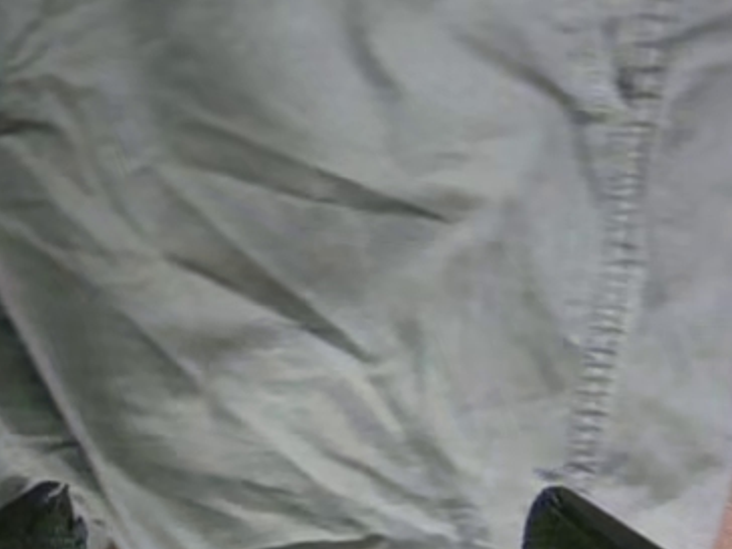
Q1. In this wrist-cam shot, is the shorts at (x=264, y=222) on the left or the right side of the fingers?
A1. left

